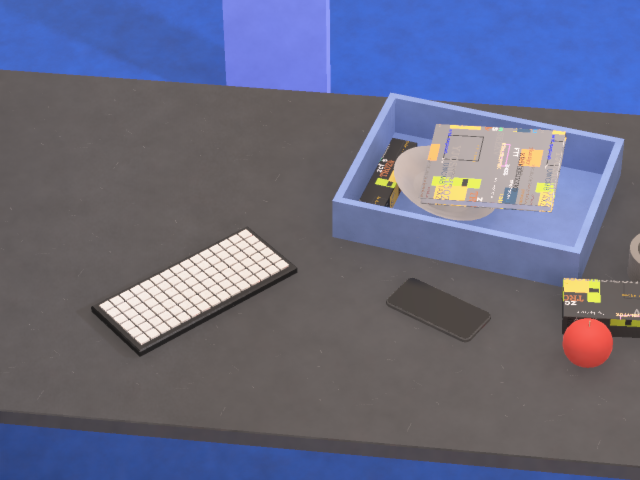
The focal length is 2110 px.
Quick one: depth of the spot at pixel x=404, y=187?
Around 3.38 m.
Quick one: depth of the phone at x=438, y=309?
Around 3.22 m.
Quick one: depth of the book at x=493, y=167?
Around 3.35 m.
